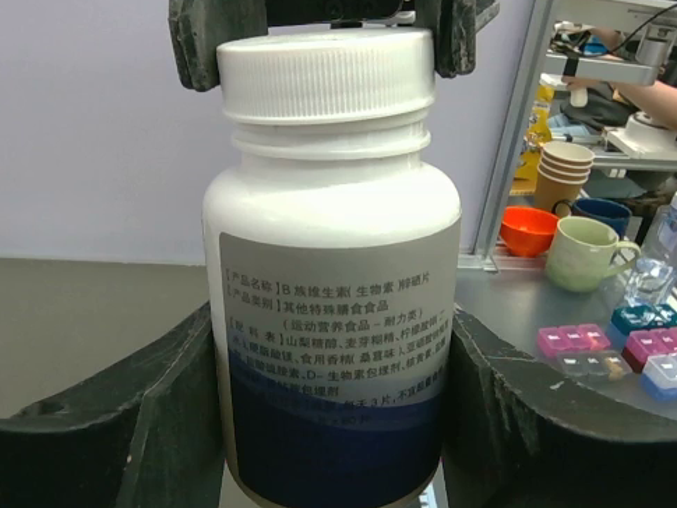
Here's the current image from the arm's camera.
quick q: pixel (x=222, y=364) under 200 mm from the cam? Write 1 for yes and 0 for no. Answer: 1
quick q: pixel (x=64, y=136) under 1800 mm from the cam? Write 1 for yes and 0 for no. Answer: 1
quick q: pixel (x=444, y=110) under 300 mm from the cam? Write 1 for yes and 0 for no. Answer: 0
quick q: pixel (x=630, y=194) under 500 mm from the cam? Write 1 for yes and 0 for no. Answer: 0
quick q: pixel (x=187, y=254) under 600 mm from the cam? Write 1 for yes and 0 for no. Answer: 0
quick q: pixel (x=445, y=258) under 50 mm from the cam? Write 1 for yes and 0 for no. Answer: 0
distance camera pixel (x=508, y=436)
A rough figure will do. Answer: 82 mm
